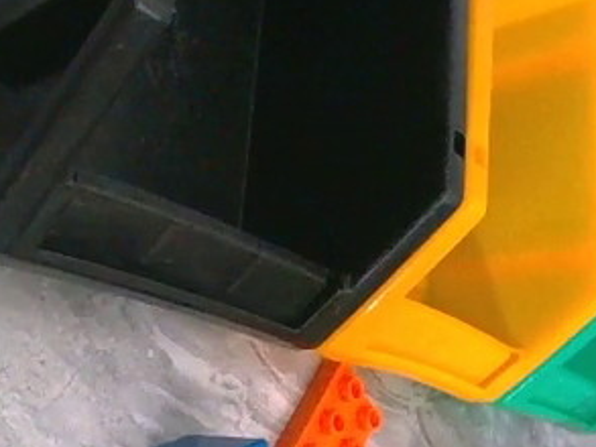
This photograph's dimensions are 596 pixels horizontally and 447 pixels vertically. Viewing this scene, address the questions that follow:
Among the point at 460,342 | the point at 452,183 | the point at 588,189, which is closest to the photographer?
the point at 452,183

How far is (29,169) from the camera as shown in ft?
0.518

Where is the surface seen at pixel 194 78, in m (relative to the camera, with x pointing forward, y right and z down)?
(0.264, -0.034, -0.047)

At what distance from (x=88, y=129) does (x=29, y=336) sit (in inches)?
2.85

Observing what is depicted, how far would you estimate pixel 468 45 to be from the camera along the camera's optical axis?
9.71 inches

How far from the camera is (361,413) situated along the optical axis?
0.971ft

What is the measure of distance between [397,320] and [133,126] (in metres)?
0.103

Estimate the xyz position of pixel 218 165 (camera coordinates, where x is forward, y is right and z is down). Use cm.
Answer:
(26.7, -2.6, -1.9)

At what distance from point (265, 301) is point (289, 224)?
0.131ft

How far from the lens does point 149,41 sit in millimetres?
151

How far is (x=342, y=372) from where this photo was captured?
292 millimetres

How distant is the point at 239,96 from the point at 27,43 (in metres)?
0.108

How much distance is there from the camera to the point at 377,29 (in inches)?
10.25

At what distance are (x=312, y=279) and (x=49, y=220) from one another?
85 mm

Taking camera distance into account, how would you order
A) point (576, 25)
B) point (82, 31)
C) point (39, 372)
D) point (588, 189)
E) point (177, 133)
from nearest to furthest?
point (82, 31) < point (39, 372) < point (177, 133) < point (588, 189) < point (576, 25)

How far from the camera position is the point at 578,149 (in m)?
0.340

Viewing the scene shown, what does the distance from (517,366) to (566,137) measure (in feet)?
0.321

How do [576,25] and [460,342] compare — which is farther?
[576,25]

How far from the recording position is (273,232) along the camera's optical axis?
0.858ft

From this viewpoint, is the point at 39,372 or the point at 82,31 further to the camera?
the point at 39,372

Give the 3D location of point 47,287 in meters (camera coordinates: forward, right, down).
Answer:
(0.210, -0.067, 0.017)

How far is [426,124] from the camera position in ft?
0.781

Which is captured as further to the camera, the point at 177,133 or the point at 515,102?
the point at 515,102
